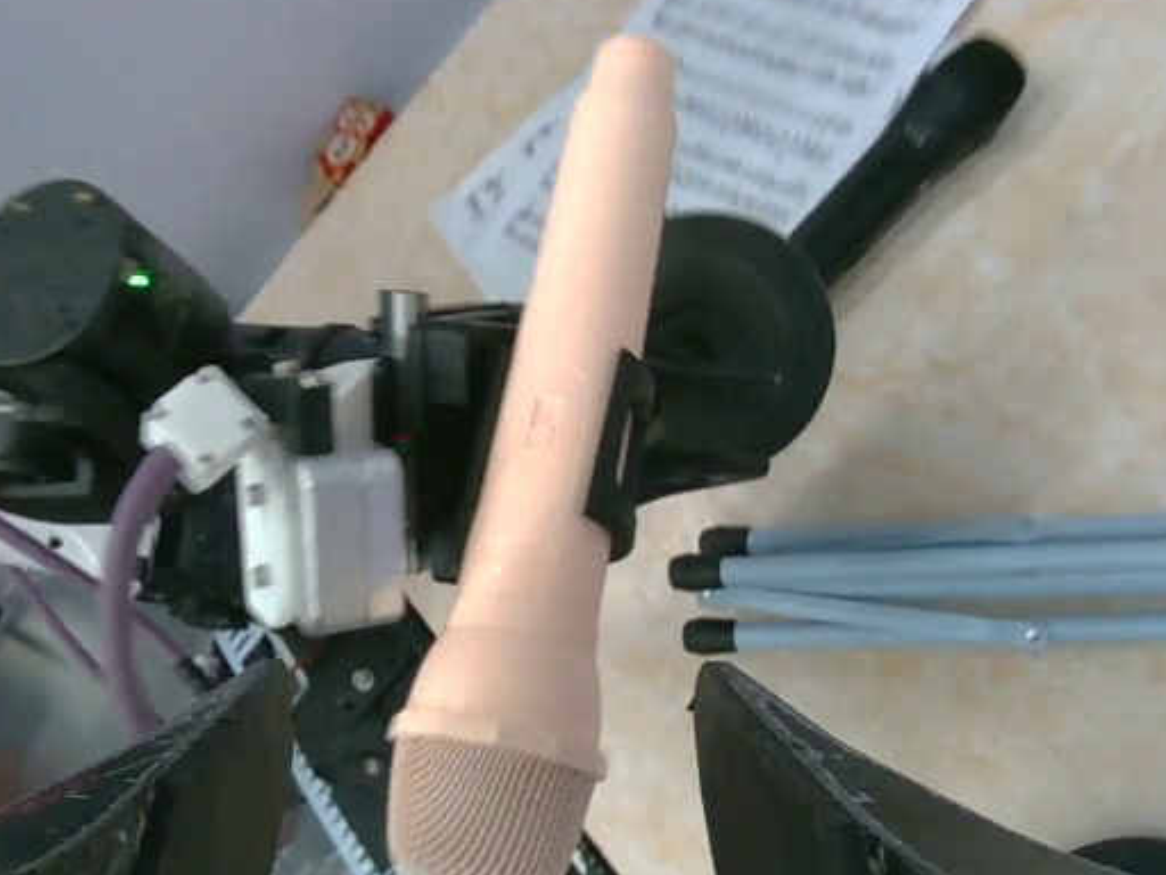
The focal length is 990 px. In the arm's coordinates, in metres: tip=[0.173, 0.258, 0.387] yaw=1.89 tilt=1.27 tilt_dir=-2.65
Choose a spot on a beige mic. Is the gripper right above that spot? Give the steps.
Beige mic: at (495, 730)
Spot straight below the gripper: (887, 831)
Offset right in the picture: about -0.029 m
Offset up in the picture: about 0.002 m
Picture right, in the arm's axes = (cos(yaw), sin(yaw)) = (cos(1.89), sin(1.89)) = (-0.314, 0.949)
Picture up, in the arm's axes = (-sin(yaw), cos(yaw)) = (-0.949, -0.314)
Move = offset right * picture right + offset up * picture up = -0.029 * (-0.314, 0.949) + 0.002 * (-0.949, -0.314) = (0.007, -0.028) m
Goal = tip + move = (0.173, 0.258) + (0.007, -0.028) = (0.180, 0.230) m
Distance to move = sqrt(0.007^2 + (-0.028)^2) = 0.029 m
Lined up (within 0.02 m)? 0.029 >= 0.02, so no
